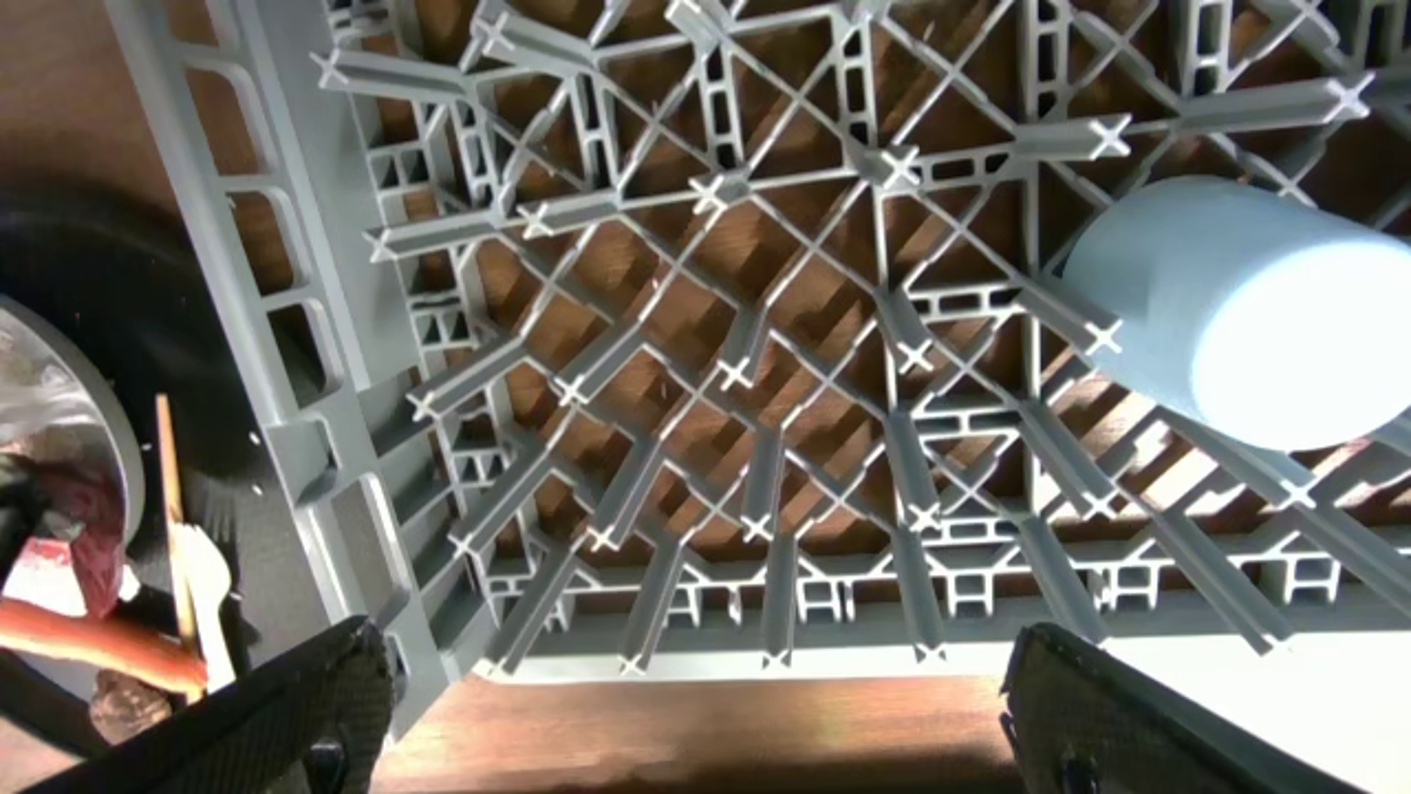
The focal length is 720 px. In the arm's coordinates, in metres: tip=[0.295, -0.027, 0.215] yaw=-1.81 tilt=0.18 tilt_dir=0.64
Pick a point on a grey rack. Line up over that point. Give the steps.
Grey rack: pixel (408, 488)
Spot straight below the gripper: (776, 324)
Error right in the picture ~ -0.158 m
Error up in the picture ~ -0.075 m
Picture right, in the arm's axes = (cos(yaw), sin(yaw)) = (cos(-1.81), sin(-1.81)) = (-0.237, -0.972)
Picture up, in the arm's axes = (-sin(yaw), cos(yaw)) = (0.972, -0.237)
Move = error right * picture right + error up * picture up = -0.158 * (-0.237, -0.972) + (-0.075) * (0.972, -0.237) = (-0.035, 0.171) m
Target = tip + move = (0.295, -0.027) + (-0.035, 0.171) = (0.260, 0.144) m
Distance to move = sqrt((-0.035)**2 + 0.171**2) = 0.175 m
Lined up already (within 0.02 m)? 0.175 >= 0.02, so no
